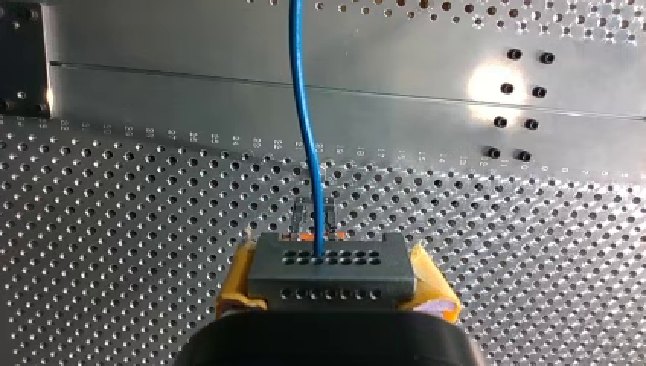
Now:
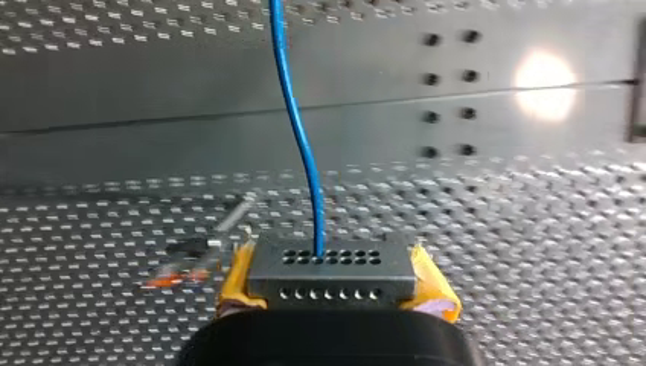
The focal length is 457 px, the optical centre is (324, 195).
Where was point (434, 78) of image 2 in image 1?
[510, 88]
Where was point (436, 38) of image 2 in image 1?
[518, 53]
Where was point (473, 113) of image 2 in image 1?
[536, 125]
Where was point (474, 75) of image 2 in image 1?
[543, 92]
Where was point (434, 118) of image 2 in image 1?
[504, 123]
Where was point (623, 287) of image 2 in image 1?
[620, 289]
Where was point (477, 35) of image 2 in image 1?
[552, 58]
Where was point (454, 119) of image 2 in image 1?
[519, 127]
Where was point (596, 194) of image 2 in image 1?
[616, 209]
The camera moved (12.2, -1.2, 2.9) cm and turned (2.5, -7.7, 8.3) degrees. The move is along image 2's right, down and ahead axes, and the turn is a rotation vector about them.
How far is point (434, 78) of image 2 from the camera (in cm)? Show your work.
Match in image 1: (510, 88)
Lens distortion: small
Corrected for the turn = (510, 88) rotated by (-2.5, 7.7, -8.3) degrees = (566, 71)
Disparity in x = 566 - 434 = 132 px
Pixels from centre = 566 - 324 = 242 px
Depth = (focal length * move right - pixels from centre * move ahead) / disparity = (457 * 12.2 - 242 * 2.9) / 132 = (5575.4 - 701.8) / 132 = 4873.6 / 132 = 36.9 cm
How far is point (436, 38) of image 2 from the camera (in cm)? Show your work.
Match in image 1: (518, 53)
Lens distortion: small
Corrected for the turn = (518, 53) rotated by (-2.5, 7.7, -8.3) degrees = (569, 34)
Disparity in x = 569 - 436 = 133 px
Pixels from centre = 569 - 324 = 245 px
Depth = (focal length * move right - pixels from centre * move ahead) / disparity = (457 * 12.2 - 245 * 2.9) / 133 = (5575.4 - 710.5) / 133 = 4864.9 / 133 = 36.6 cm
